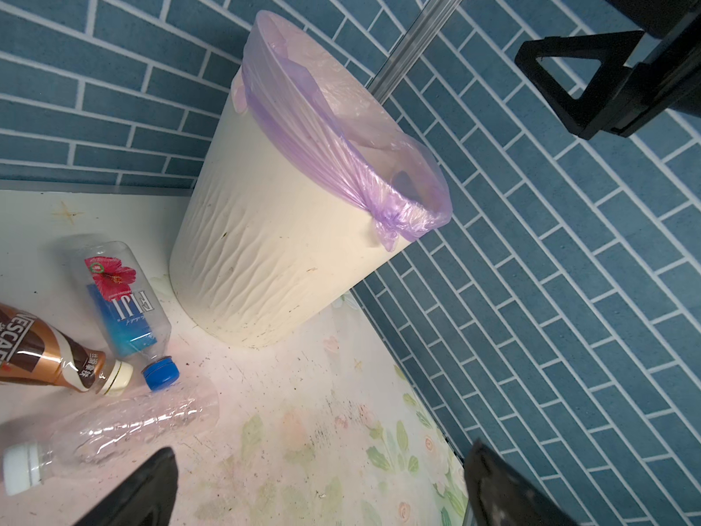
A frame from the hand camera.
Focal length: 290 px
Question: Taking max over x of the image's centre point and the Fiji bottle seen at (124, 304), which would be picked, the object or the centre?
Answer: the centre

Question: Which half of the frame is the worse place to drop a tool that must not touch the Fiji bottle seen at (124, 304), right or left?
Answer: left

